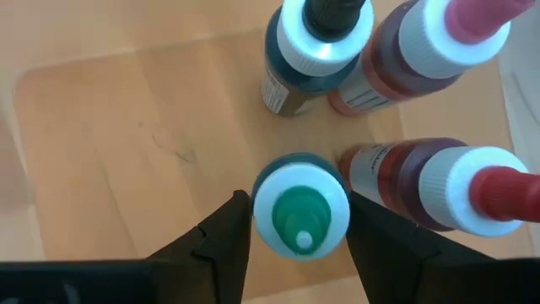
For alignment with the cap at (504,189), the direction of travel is right.
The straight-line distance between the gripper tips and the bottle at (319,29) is 6.3 centimetres.
